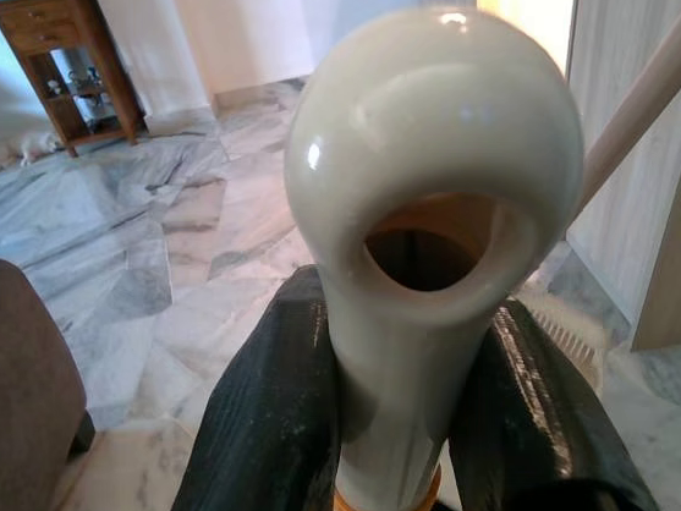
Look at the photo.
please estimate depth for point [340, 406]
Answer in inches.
About 2.8 inches
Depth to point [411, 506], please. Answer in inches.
About 3.8 inches
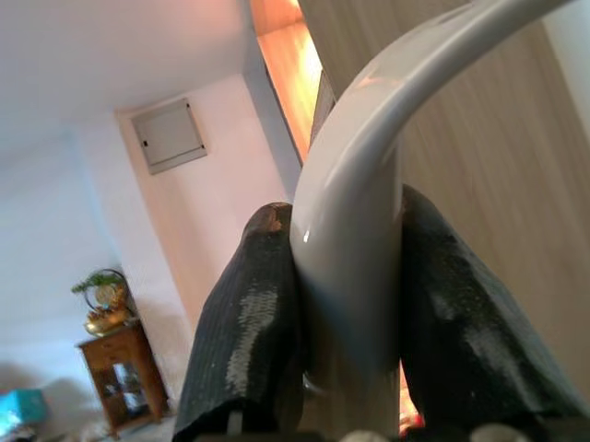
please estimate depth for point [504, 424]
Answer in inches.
About 3.1 inches
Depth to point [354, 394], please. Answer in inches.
About 2.9 inches
